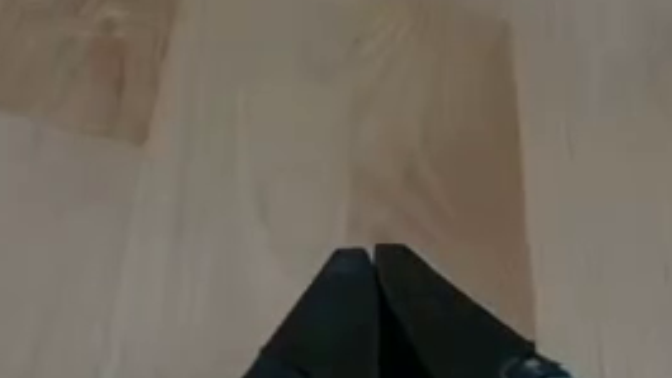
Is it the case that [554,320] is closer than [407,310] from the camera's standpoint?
No

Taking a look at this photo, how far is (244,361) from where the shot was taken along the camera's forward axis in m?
0.148

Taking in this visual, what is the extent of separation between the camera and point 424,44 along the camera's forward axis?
0.668ft

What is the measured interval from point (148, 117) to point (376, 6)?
7.0 centimetres

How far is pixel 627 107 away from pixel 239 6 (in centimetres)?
10.7

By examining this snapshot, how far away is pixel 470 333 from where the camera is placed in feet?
0.262

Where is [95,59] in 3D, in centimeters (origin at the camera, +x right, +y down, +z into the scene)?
(-5.0, -2.7, 16.5)

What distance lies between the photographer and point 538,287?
18.1 centimetres

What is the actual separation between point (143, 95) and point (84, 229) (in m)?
0.033

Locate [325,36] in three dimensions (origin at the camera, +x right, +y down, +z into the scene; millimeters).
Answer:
(-3, -36, 192)

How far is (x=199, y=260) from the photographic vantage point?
154 mm

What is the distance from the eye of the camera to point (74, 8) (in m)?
0.169

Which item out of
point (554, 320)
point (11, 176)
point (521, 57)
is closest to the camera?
point (11, 176)

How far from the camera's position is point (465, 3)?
0.216 m

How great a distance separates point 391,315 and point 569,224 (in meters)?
0.120

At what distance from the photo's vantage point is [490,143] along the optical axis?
196mm

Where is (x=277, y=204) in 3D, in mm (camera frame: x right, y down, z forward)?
(-12, 3, 166)

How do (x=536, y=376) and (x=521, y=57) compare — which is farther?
(x=521, y=57)

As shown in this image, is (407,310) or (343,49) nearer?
(407,310)

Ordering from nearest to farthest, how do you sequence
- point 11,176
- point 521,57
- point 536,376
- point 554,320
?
point 536,376 → point 11,176 → point 554,320 → point 521,57

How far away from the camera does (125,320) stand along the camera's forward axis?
143 millimetres
